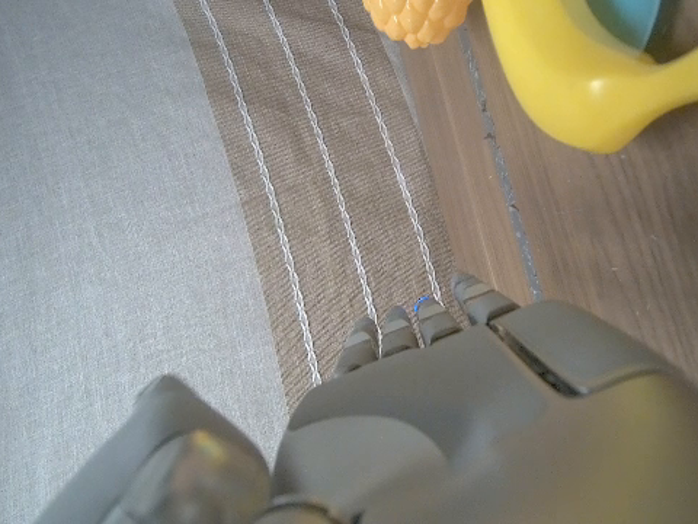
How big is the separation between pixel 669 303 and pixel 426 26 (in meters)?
0.216

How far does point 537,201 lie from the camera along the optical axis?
218mm

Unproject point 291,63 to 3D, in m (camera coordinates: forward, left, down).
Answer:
(0.590, 0.095, -0.317)

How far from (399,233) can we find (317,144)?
0.195m

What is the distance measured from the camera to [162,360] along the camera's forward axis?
0.542 metres

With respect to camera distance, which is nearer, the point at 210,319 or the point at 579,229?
the point at 579,229

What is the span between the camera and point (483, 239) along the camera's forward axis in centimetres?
34.8

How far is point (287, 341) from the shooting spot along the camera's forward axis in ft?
1.692

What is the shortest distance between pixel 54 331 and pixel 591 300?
28.78 inches

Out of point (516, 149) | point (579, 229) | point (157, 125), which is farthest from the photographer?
point (157, 125)

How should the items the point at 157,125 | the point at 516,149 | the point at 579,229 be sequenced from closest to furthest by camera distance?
the point at 579,229, the point at 516,149, the point at 157,125

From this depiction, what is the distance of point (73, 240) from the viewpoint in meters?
0.597

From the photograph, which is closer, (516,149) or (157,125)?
(516,149)

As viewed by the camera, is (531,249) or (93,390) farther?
(93,390)

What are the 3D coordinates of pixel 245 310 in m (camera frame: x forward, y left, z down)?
(0.533, 0.159, 0.071)

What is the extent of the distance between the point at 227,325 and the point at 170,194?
0.743 ft

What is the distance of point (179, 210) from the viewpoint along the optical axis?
57.8 centimetres

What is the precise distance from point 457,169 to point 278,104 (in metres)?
0.346

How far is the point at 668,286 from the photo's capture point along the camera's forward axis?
0.443ft

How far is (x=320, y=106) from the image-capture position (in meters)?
0.568

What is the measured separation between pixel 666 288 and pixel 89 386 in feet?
2.321

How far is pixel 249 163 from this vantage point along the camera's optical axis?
0.571 metres

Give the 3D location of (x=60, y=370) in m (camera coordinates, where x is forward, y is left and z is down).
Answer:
(0.565, 0.445, 0.157)
